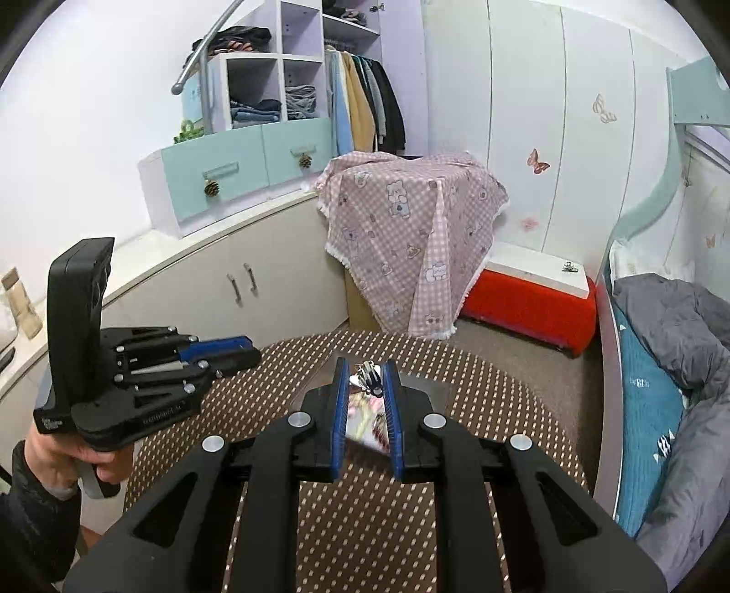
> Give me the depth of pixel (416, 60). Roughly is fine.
Close to 1.08 metres.
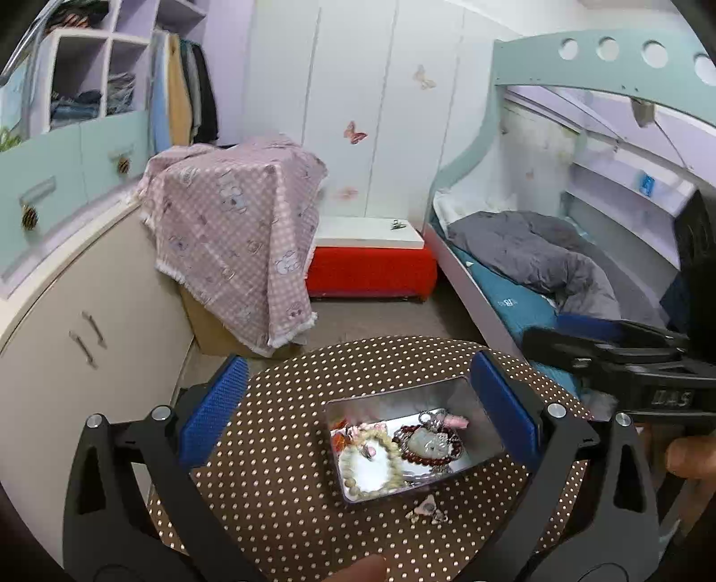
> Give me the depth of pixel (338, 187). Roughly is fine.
Close to 1.50 metres.
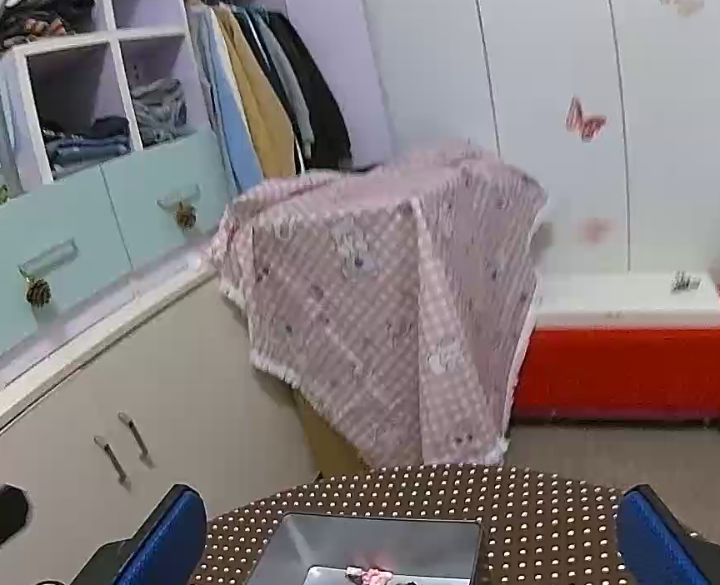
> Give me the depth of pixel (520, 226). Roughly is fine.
Close to 1.34 metres.
